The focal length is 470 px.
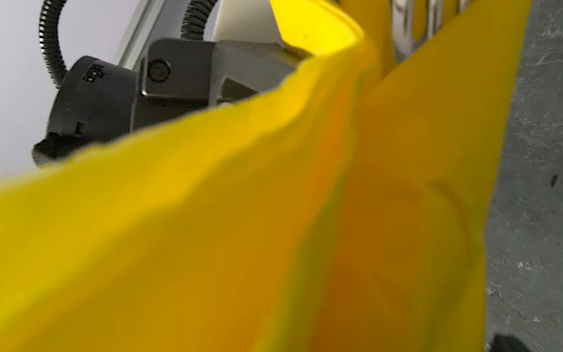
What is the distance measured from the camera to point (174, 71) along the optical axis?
0.16 m

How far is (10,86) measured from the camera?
0.64 m

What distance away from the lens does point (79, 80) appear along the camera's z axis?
0.23 metres

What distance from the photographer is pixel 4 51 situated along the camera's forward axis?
0.62 metres

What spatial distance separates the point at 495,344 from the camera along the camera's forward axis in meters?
0.10

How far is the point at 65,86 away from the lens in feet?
0.74
